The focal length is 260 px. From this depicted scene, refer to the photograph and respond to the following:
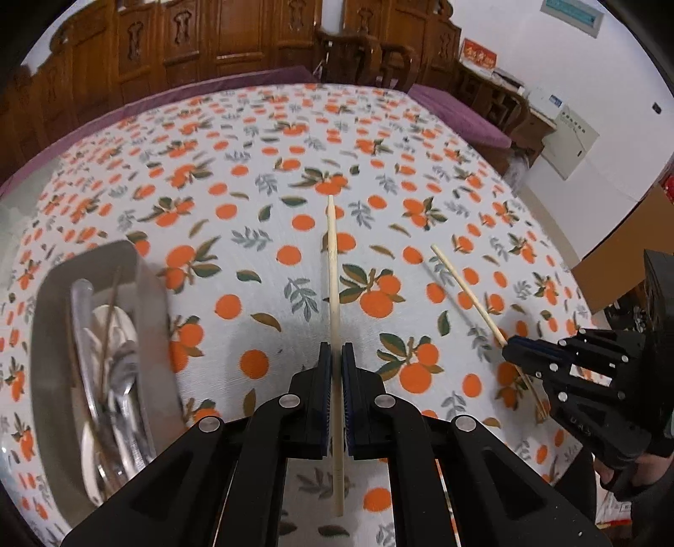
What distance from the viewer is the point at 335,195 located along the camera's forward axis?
0.871 ft

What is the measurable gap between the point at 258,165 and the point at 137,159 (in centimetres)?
20.2

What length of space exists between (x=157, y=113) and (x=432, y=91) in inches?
47.78

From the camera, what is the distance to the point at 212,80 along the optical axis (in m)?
0.692

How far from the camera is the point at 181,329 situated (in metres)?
0.170

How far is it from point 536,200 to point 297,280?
1842 mm

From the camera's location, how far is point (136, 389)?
0.127 m

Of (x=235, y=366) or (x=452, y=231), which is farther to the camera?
(x=452, y=231)

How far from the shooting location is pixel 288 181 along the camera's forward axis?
0.872ft

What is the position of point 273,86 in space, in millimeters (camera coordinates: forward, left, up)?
(426, 136, 432)

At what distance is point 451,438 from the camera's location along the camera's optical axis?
62mm

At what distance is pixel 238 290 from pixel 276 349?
0.057m

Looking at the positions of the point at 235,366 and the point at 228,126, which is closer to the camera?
the point at 235,366

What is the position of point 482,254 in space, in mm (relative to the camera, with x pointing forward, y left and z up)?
(264, -169, 36)

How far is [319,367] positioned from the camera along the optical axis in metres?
0.100

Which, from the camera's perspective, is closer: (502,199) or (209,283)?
(209,283)

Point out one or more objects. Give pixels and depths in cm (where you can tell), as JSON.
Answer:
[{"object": "bench", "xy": [288, 75], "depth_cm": 75.2}, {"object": "metal tray", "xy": [50, 319]}, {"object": "white wall", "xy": [590, 105]}]

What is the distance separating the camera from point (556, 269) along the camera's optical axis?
0.948 feet
